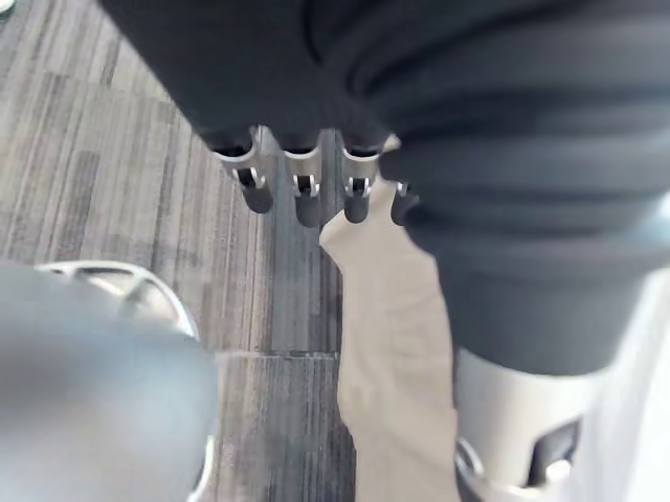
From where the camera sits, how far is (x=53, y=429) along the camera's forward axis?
0.113 meters

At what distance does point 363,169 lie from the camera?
136 mm

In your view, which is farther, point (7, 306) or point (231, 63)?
point (7, 306)

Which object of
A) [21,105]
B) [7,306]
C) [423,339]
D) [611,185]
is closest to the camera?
[611,185]

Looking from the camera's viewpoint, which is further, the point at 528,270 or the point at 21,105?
the point at 21,105

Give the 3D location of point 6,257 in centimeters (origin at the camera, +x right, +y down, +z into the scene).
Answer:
(-50.7, -0.5, 46.9)

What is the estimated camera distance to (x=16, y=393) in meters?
0.112

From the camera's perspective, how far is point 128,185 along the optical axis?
0.558m

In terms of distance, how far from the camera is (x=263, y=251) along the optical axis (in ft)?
2.072

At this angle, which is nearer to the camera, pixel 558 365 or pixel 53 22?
pixel 558 365

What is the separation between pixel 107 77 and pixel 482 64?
0.774m

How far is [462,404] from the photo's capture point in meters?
0.064

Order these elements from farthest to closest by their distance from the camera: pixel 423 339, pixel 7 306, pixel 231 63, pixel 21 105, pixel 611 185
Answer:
pixel 21 105
pixel 423 339
pixel 7 306
pixel 231 63
pixel 611 185

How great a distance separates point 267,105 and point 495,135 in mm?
51

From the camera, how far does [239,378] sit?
0.561m

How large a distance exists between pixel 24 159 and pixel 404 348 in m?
0.658

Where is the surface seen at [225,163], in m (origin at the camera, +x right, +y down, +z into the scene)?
(-0.049, -0.040, 0.130)

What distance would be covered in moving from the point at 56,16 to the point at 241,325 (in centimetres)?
66.6

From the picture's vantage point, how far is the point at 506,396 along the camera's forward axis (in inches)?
2.17

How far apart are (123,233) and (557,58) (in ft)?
2.109

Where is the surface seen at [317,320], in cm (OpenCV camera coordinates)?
(-5.3, 12.3, 64.7)

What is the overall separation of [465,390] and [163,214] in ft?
2.055

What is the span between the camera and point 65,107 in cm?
54.4
